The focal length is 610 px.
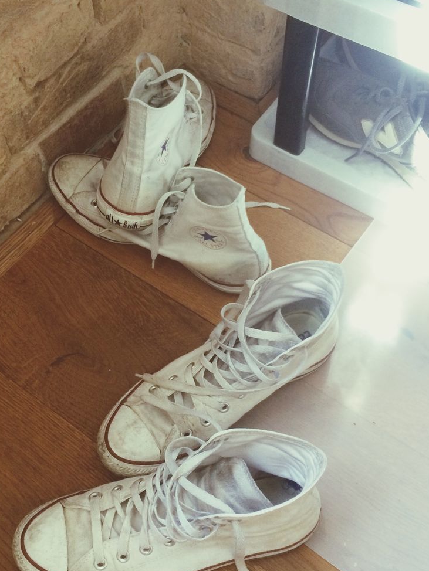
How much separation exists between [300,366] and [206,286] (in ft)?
0.85

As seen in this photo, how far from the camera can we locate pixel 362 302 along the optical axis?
108 cm

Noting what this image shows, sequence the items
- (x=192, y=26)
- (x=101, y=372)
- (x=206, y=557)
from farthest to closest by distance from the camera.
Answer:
(x=192, y=26) → (x=101, y=372) → (x=206, y=557)

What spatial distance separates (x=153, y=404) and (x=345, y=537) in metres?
0.34

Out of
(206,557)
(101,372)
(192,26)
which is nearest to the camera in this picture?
(206,557)

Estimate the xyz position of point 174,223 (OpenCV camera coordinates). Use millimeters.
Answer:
(-65, -102, 996)

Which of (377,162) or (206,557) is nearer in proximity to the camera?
(206,557)

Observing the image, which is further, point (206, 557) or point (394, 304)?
point (394, 304)

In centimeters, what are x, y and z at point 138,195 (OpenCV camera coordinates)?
(-13, -15, 100)

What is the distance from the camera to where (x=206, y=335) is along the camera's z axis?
1.03 m

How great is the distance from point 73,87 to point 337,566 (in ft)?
2.93

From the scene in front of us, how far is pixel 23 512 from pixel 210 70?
0.94 metres

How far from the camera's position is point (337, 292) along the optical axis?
867 mm

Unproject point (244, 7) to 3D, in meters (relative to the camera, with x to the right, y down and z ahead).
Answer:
(0.05, -0.50, 1.13)

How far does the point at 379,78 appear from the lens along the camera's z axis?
44.6 inches

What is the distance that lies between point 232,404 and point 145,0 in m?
0.75

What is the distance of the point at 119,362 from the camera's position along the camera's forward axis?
1.00 meters

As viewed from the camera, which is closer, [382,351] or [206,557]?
[206,557]

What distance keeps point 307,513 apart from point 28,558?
39cm

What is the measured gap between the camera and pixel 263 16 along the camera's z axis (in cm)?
113

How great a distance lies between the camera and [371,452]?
95 cm

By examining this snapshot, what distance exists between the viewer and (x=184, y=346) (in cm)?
102

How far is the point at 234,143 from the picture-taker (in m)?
1.25
